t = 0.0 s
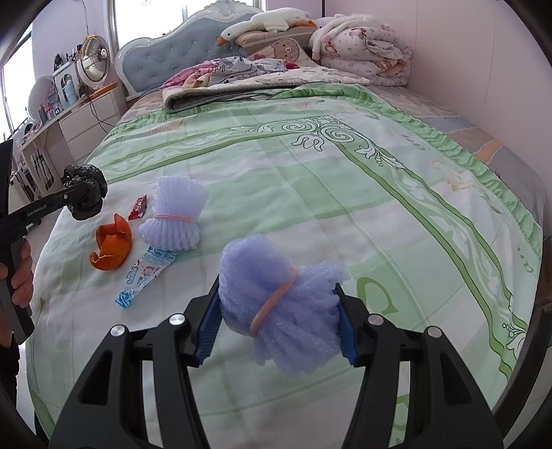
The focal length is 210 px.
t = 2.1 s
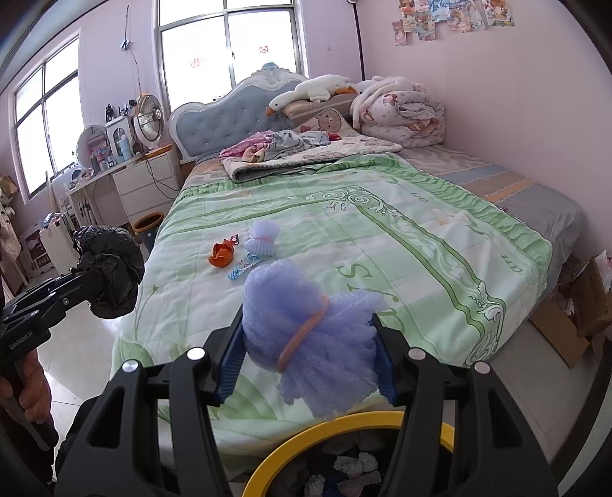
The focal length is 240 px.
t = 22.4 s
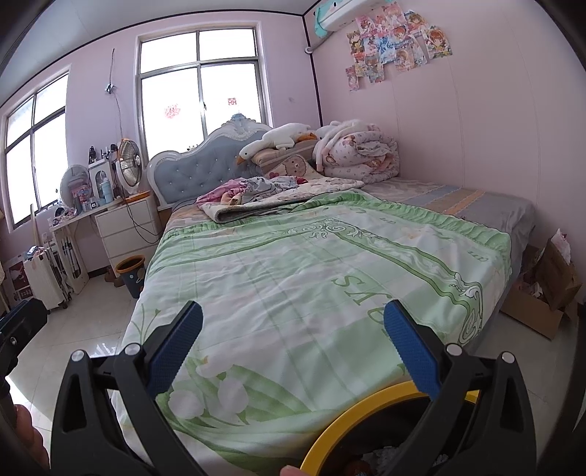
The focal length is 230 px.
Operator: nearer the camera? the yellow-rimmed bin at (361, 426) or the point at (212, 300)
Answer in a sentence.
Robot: The yellow-rimmed bin at (361, 426) is the nearer one.
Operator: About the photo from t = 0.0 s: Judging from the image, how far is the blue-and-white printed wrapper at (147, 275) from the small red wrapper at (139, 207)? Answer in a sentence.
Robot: I'd say 0.115 metres.
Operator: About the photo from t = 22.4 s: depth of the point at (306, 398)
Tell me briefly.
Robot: 0.223 metres or so.
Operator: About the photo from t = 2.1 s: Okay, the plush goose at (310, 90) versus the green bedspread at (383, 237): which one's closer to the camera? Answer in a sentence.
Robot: The green bedspread is nearer the lens.
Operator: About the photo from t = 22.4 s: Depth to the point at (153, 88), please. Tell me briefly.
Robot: 1.725 metres or so.
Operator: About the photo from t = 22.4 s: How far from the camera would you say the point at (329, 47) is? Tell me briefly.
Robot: Depth: 1.879 metres.
